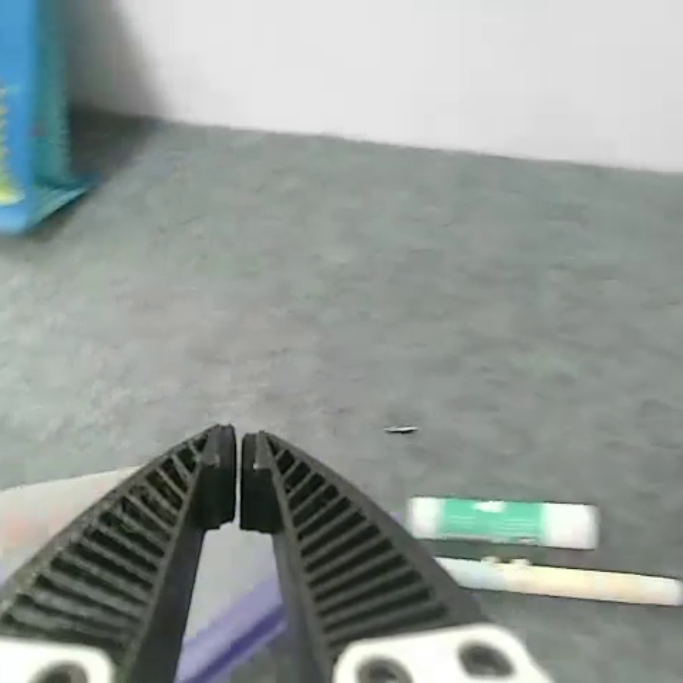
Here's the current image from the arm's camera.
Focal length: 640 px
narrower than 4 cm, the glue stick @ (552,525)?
Yes
